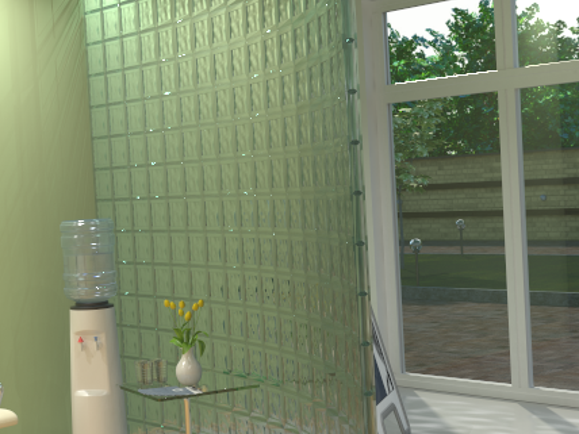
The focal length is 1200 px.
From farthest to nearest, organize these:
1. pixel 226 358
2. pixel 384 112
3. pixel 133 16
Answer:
pixel 384 112, pixel 133 16, pixel 226 358

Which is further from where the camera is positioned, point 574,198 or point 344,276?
point 574,198

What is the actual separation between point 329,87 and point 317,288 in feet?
3.22

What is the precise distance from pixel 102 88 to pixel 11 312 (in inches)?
60.0

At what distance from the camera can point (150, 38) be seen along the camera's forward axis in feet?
23.3

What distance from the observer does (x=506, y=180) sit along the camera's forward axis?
861 cm

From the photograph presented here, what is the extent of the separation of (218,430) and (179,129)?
1.74 meters

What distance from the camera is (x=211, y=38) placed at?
6.56m

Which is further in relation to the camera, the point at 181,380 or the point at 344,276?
the point at 181,380

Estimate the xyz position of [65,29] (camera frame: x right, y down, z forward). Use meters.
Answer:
(-1.42, -1.19, 7.54)

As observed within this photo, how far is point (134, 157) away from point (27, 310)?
1155 mm

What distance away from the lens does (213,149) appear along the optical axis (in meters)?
6.63

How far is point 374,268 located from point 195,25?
3.29 metres

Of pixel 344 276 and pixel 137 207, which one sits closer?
pixel 344 276

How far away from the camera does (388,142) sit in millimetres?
9366

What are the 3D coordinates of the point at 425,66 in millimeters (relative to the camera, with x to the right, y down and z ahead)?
(1006, -1119, 9087)

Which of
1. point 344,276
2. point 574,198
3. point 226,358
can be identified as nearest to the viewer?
point 344,276

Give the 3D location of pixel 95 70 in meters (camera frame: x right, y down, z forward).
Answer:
(-1.23, -0.93, 7.57)

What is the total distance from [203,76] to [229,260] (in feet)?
3.39

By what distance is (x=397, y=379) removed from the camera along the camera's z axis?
9.44 meters

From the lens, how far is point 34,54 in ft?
24.2

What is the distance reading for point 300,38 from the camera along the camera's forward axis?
560 centimetres

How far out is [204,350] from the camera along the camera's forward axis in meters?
6.85
